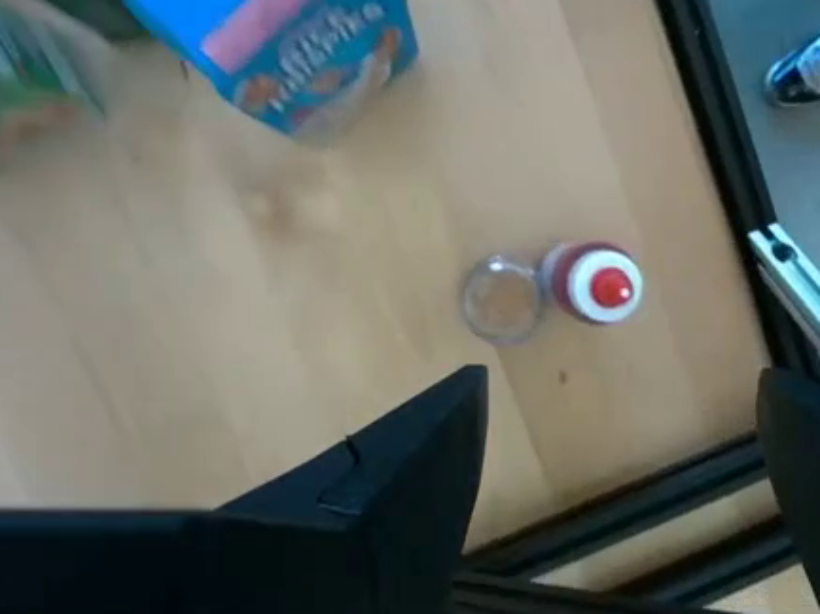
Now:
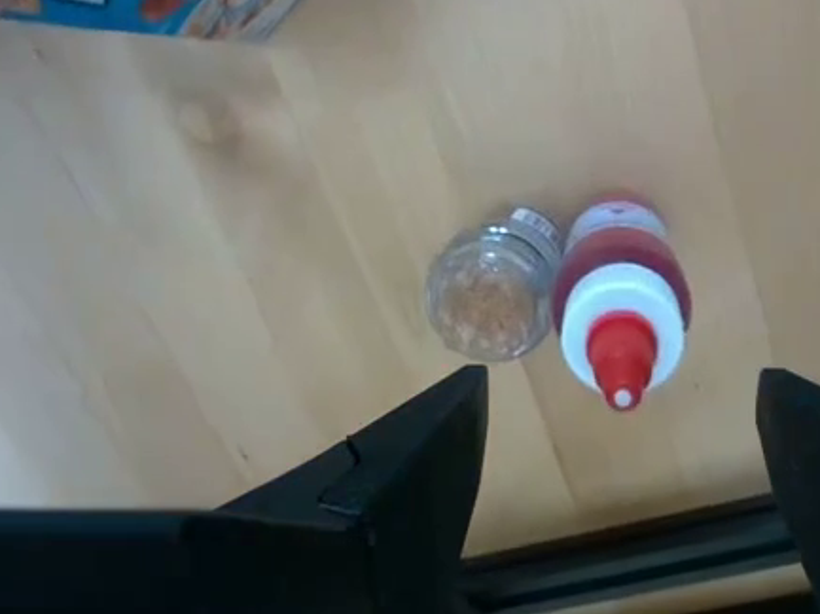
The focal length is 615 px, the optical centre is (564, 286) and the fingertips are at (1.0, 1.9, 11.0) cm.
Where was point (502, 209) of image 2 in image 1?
[491, 255]
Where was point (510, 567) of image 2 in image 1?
[498, 549]
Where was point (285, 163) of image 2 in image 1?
[327, 234]
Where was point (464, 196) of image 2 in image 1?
[463, 250]
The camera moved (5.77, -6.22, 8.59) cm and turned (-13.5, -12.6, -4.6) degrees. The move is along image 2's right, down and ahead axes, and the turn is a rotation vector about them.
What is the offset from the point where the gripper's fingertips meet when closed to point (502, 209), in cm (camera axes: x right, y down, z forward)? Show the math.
In image 1: (491, 255)
Lens distortion: small
With the camera's turn undone = (491, 255) rotated by (13.5, 12.6, 4.6) degrees = (636, 104)
Parallax in x = 636 − 502 = 134 px
Pixels from centre = 636 − 564 = 72 px
Depth = (focal length × move right − pixels from centre × move ahead) / parallax = (615 × 5.77 − 72 × 8.59) / 134 = (3548.55 − 618.48) / 134 = 2930.07 / 134 = 21.9 cm
Right of the camera = (x − centre x) × depth / focal length = (502 − 564) × 21.9 / 615 = -2.2 cm
Down from the camera = (y − centre y) × depth / focal length = (209 − 286) × 21.9 / 615 = -2.7 cm
From the fingertips = (right, down, depth) − fingertips = (-2.2, -2.7, 21.9) − (1.0, 1.9, 11.0) = (-3.2, -4.6, 10.9) cm
Between the fingers? no
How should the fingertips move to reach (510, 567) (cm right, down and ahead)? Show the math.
In image 1: (498, 549)
Lens distortion: small
With the camera's turn undone = (498, 549) rotated by (13.5, 12.6, 4.6) degrees = (620, 390)
Parallax in y = 390 − 567 = -177 px
Pixels from centre = 390 − 286 = 104 px
Depth = (focal length × move down − pixels from centre × move ahead) / parallax = (615 × (-6.22) − 104 × 8.59) / (-177) = (-3825.3 − 893.36) / (-177) = -4718.66 / (-177) = 26.7 cm
Right of the camera = (x − centre x) × depth / focal length = (510 − 564) × 26.7 / 615 = -2.3 cm
Down from the camera = (y − centre y) × depth / focal length = (567 − 286) × 26.7 / 615 = 12.2 cm
From the fingertips = (right, down, depth) − fingertips = (-2.3, 12.2, 26.7) − (1.0, 1.9, 11.0) = (-3.3, 10.3, 15.7) cm
Between the fingers? no
